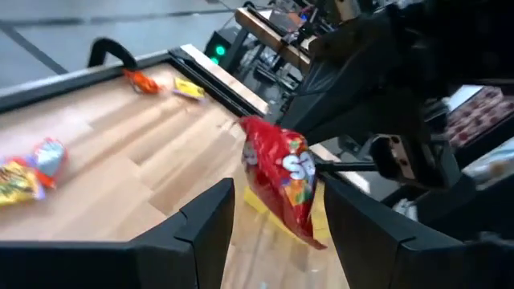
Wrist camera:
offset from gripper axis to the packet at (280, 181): 0.1 centimeters to the left and 0.4 centimeters up
